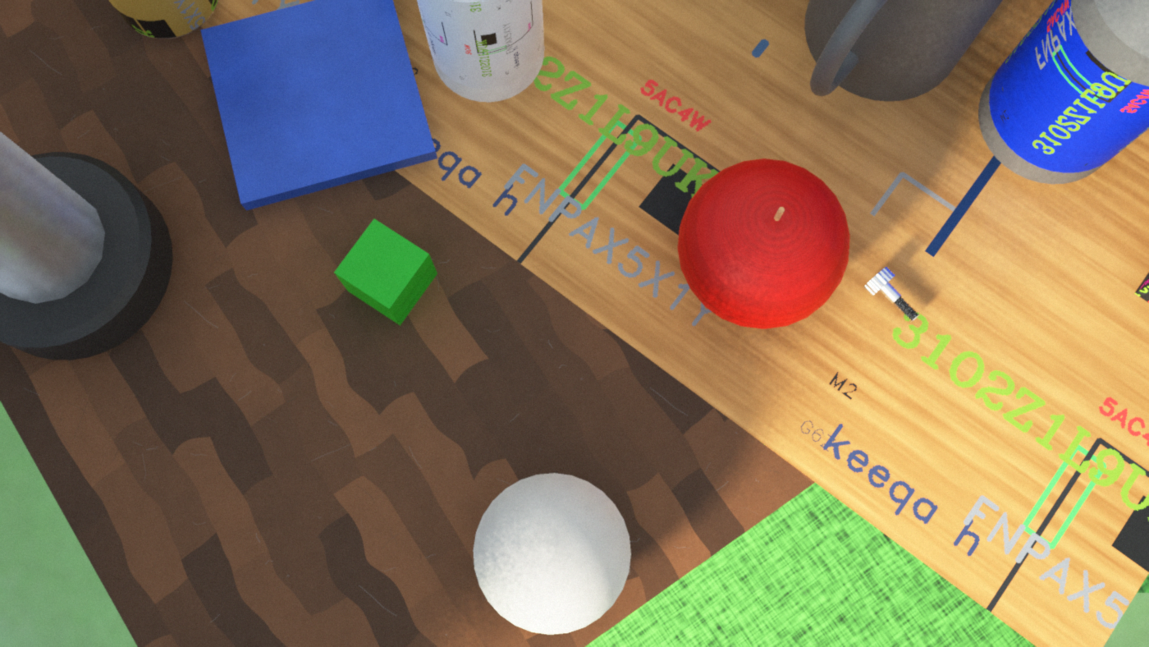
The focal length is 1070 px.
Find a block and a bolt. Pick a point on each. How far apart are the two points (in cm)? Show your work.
Block: pixel (386, 272), depth ≈ 48.8 cm
Bolt: pixel (890, 291), depth ≈ 50.8 cm
Difference across the image ≈ 23.5 cm
Depth difference = 50.8 - 48.8 = 2.0 cm
Straight-line distance = sqrt(difference across the image^2 + depth difference^2) = sqrt(23.5^2 + 2.0^2) = 23.6 cm
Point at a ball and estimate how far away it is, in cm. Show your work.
Location: (551, 553)
Opposite edges: (496, 497), (608, 610)
Apparent size = sqrt((608 - 496)^2 + (610 - 497)^2) = 159 px
True size ≈ 6.4 cm
Distance = focal length * true size / apparent size = 1070 * 6.4 / 159 = 43.1 cm
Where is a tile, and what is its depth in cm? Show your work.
Location: (316, 98)
Opposite edges: (221, 120), (411, 69)
Apparent size = sqrt((411 - 221)^2 + (120 - 69)^2) = 197 px
True size ≈ 9.7 cm
Distance = focal length * true size / apparent size = 1070 * 9.7 / 197 = 52.7 cm
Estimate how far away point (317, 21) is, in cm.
54.3
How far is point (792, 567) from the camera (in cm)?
111.8
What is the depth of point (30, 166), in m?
0.427
